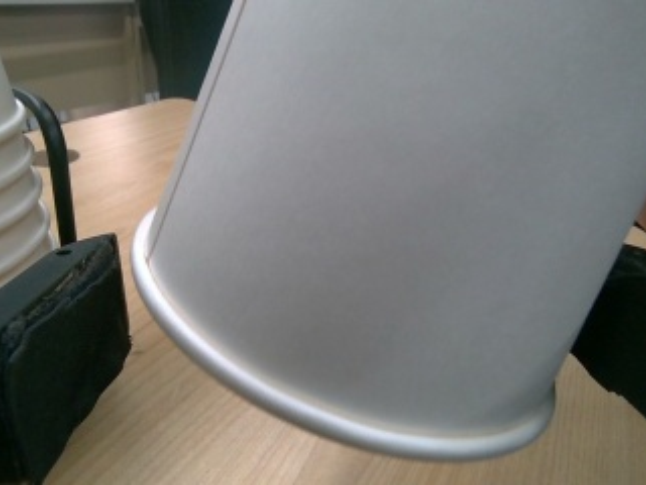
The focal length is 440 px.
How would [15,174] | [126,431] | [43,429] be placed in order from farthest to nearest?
1. [126,431]
2. [15,174]
3. [43,429]

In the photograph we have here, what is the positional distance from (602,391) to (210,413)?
198 mm

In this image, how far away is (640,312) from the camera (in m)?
0.075

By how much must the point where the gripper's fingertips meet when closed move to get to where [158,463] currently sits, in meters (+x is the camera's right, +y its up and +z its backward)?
(-0.071, -0.084, -0.062)

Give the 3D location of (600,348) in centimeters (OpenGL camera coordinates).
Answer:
(5.1, -2.0, -8.3)

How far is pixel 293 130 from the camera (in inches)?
2.55

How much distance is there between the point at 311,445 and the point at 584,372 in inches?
6.11

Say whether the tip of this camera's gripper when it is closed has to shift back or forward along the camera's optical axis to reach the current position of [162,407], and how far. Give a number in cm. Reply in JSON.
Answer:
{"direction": "forward", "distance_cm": 8.4}

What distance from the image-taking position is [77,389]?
0.233 ft

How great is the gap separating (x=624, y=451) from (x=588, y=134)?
8.02 inches

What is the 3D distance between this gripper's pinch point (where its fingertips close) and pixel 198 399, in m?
0.128

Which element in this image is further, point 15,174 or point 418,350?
point 15,174

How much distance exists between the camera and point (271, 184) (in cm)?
6.7

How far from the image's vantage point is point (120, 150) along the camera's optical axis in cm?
44.8

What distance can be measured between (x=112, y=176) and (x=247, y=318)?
1.244 feet

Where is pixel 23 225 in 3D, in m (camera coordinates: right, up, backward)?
(-0.107, 0.006, -0.149)

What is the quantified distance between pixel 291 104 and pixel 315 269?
0.025 m

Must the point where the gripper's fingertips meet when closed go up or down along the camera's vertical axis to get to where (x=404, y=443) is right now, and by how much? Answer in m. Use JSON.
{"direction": "down", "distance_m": 0.025}

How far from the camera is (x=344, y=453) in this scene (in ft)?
0.619

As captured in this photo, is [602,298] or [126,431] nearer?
[602,298]

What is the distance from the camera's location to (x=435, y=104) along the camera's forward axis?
5.1 centimetres

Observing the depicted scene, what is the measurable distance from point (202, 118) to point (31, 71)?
173.0 cm

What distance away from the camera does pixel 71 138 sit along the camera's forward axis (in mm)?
464

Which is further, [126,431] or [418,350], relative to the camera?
[126,431]

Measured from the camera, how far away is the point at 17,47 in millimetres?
1350

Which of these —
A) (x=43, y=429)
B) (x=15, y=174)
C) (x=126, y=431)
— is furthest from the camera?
(x=126, y=431)

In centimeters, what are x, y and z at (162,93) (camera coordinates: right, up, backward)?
(-58.1, 53.6, -154.6)
